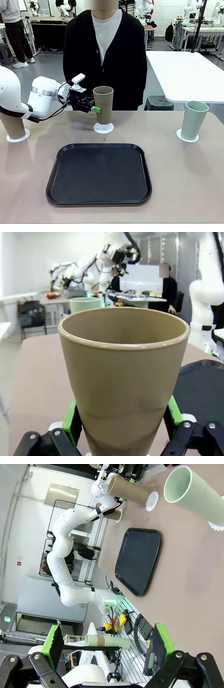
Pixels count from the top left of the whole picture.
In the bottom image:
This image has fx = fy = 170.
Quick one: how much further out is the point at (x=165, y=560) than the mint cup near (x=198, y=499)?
0.9 feet
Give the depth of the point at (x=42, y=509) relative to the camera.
13.1 feet
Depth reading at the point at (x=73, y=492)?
13.4 feet
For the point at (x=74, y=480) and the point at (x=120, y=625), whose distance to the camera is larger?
the point at (x=74, y=480)
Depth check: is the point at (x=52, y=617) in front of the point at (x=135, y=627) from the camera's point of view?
no
